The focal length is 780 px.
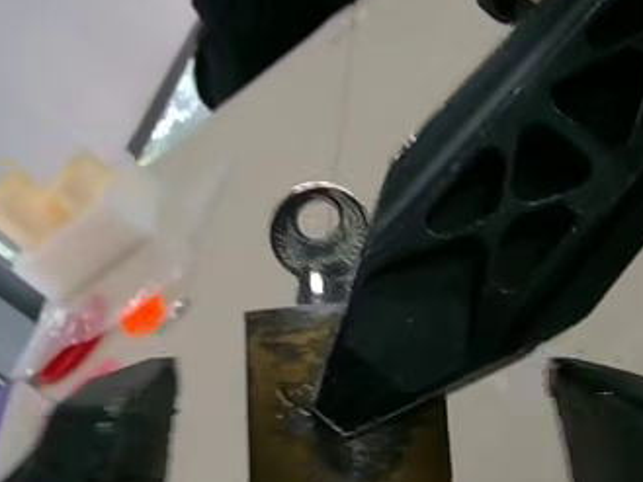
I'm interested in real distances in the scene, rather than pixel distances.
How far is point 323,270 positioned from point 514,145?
0.130 ft

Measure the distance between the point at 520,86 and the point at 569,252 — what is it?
19 mm

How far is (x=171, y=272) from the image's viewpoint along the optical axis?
21.51 inches

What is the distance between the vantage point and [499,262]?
0.085 m

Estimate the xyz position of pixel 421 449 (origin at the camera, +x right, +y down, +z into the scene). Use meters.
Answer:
(0.013, 0.027, 0.098)

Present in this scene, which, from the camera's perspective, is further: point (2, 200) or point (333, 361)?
point (2, 200)

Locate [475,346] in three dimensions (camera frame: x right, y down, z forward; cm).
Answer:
(1.7, 1.2, 8.5)

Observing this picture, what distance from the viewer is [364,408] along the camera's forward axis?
93mm

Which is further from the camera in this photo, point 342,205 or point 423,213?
point 342,205

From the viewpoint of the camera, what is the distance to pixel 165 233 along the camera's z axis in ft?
1.994

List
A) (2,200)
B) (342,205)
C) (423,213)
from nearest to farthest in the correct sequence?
(423,213) < (342,205) < (2,200)

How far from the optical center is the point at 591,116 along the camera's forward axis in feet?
0.292

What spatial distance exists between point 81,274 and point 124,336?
0.124 m

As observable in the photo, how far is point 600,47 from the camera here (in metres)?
0.089

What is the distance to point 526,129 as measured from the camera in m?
0.086

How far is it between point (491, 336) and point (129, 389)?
4.4cm

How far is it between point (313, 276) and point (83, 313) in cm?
49.4

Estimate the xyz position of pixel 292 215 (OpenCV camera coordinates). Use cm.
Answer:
(-0.5, -0.4, 12.2)

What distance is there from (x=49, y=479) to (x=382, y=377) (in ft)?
0.134

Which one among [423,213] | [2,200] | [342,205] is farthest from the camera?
[2,200]

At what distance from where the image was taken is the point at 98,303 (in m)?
0.579

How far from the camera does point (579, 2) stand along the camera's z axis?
0.297 ft
